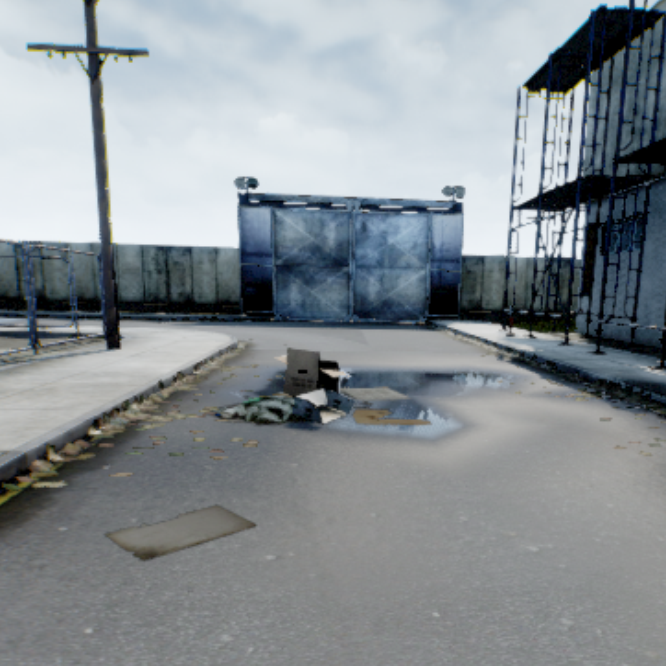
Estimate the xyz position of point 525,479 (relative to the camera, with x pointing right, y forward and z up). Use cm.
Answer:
(175, 508, -133)

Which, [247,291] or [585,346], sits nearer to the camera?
[585,346]

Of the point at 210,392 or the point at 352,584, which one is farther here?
the point at 210,392

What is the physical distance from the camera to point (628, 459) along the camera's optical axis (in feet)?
18.8

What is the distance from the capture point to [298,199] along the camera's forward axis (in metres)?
31.8

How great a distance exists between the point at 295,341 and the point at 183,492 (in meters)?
14.4

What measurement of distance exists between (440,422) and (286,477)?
2903 mm

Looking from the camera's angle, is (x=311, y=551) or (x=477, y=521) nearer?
(x=311, y=551)

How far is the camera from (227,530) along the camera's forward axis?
13.1 feet

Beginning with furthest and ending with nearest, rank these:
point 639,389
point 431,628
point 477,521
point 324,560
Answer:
point 639,389 → point 477,521 → point 324,560 → point 431,628

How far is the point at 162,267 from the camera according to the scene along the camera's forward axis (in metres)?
31.8

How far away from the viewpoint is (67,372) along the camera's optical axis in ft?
33.2

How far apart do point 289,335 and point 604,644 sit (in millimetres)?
19009

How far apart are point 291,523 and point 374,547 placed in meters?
0.70

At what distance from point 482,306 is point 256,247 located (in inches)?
488

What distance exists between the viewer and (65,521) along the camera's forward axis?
419 cm

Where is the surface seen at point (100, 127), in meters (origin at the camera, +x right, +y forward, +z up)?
(-4.76, 13.46, 4.16)

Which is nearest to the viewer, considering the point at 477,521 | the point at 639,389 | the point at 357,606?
the point at 357,606

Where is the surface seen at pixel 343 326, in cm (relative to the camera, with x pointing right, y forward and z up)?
(57, 2731, 18)

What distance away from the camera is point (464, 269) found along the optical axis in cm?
3191

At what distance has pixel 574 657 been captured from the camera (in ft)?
8.07

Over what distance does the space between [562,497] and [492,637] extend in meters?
2.26

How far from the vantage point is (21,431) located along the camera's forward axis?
6.02 m
